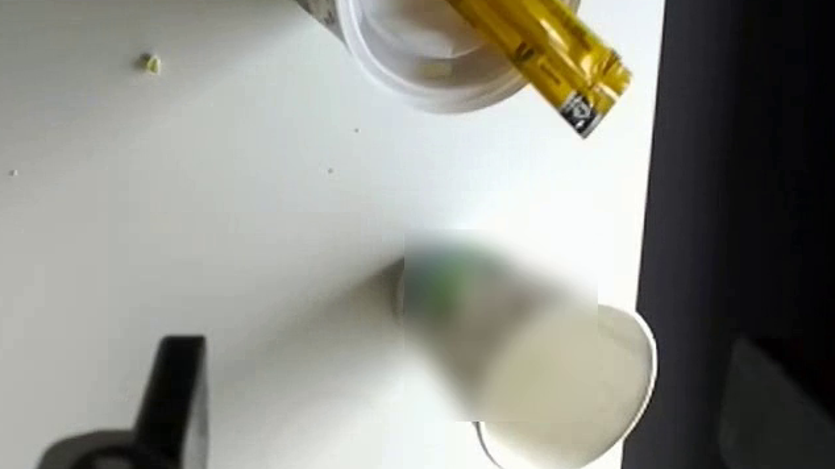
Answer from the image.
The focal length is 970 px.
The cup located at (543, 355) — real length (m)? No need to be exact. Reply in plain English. Physically, the cup located at (543, 355) is about 0.12 meters in length.
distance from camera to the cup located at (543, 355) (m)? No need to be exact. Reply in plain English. In this image, the depth of the cup located at (543, 355) is roughly 0.41 meters.
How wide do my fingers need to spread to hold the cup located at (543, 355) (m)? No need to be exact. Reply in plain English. The cup located at (543, 355) measures 0.07 meters across.
